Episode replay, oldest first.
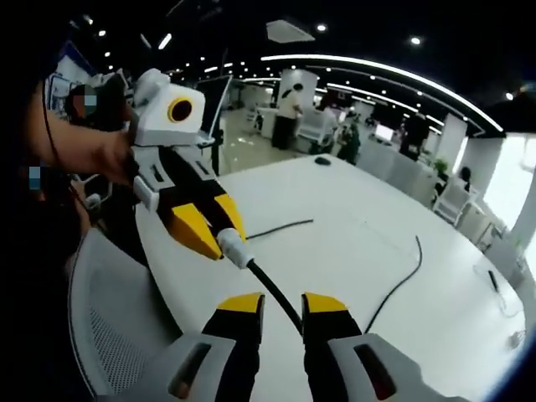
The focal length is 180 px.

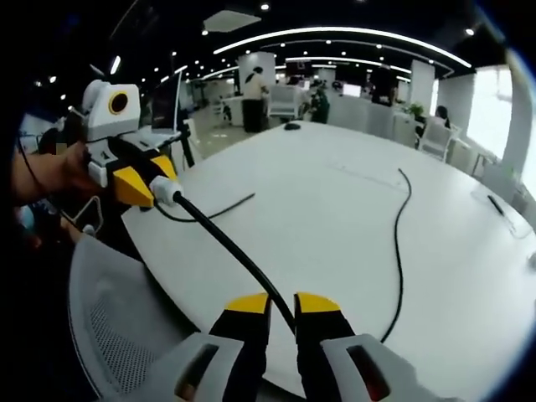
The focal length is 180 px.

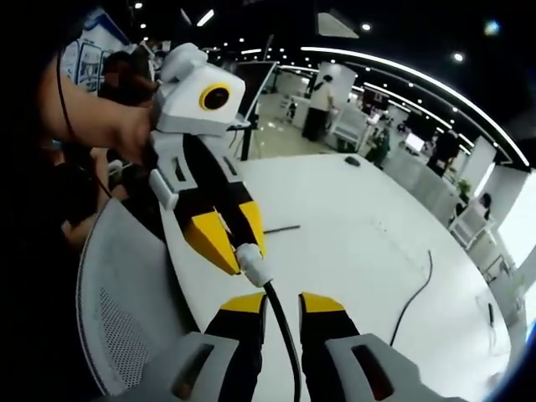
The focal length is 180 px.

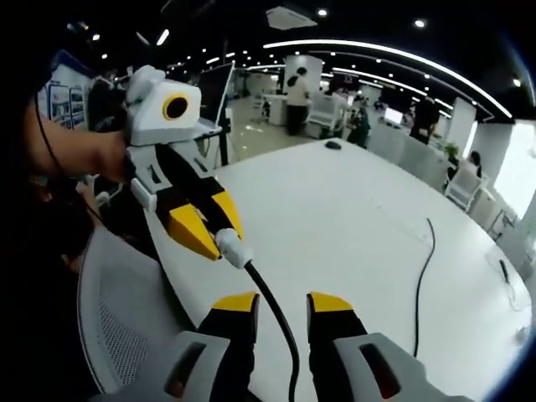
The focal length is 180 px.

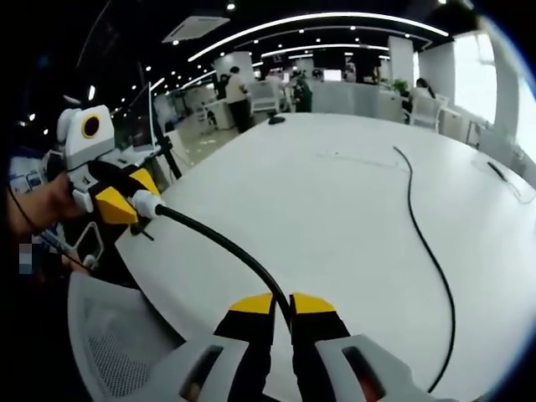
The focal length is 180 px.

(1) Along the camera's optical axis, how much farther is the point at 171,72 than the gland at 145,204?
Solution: 3609 mm
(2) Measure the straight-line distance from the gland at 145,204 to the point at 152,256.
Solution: 308 mm
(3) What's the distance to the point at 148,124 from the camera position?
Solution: 436 mm
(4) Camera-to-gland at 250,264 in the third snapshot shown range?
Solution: 115 mm
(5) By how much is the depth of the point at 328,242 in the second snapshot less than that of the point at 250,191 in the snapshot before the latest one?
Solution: 197 mm
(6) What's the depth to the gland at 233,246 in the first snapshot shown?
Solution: 122 mm
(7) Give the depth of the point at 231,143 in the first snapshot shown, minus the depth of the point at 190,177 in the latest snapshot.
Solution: 3009 mm
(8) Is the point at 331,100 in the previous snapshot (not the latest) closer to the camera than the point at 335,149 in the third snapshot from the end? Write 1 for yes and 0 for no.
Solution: 1
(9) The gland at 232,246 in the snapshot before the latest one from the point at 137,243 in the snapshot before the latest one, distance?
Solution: 713 mm
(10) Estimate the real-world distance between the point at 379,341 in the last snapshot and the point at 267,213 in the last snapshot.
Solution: 315 mm
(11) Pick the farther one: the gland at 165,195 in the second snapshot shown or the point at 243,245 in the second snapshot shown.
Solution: the point at 243,245 in the second snapshot shown
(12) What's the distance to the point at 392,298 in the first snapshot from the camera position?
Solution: 315 mm
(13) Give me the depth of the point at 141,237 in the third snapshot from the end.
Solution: 256 mm
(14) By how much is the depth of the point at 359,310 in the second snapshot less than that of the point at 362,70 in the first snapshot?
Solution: 3309 mm
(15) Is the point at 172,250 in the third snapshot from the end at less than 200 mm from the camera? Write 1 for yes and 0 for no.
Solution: 0
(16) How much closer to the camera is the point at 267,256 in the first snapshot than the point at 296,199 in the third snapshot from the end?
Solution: 154 mm
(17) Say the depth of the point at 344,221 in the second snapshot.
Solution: 374 mm
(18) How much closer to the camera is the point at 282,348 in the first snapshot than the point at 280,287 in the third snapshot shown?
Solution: 96 mm
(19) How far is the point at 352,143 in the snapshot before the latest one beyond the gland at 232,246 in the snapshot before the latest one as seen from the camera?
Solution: 2100 mm
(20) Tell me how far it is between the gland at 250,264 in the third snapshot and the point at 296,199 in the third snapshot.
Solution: 438 mm
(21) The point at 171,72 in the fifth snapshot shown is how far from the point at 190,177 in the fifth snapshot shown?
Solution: 6152 mm
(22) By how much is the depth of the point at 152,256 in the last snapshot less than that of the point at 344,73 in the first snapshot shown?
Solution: 3743 mm
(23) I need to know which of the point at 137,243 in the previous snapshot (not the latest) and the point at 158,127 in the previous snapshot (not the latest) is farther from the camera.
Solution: the point at 137,243 in the previous snapshot (not the latest)
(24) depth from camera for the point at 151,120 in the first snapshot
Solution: 120 mm
